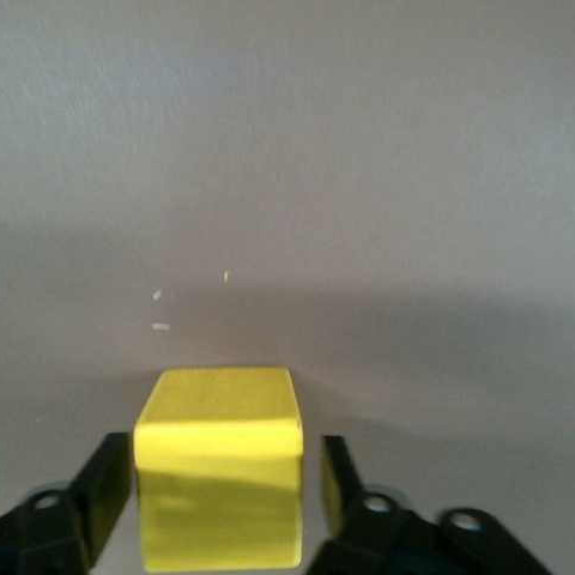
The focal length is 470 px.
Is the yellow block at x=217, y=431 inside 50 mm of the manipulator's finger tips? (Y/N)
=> Y
